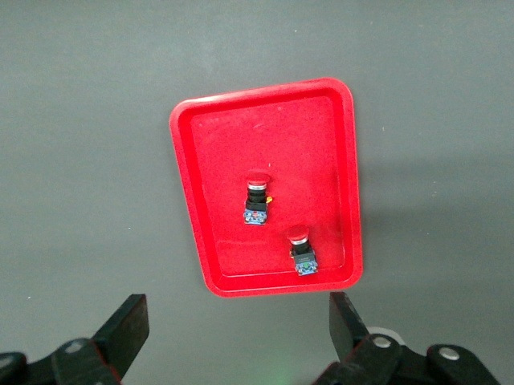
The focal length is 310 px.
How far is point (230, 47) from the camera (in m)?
0.44
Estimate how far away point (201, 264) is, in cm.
53.0
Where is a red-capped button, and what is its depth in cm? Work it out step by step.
Location: (297, 233)
Edges: (287, 236), (309, 230)
Span in the image = sqrt((309 - 287)**2 + (236 - 230)**2) = 23 px
True span ~ 3.7 cm
Depth = focal length * true span / span in the image = 310 * 3.7 / 23 = 49.9 cm
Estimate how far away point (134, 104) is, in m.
0.48
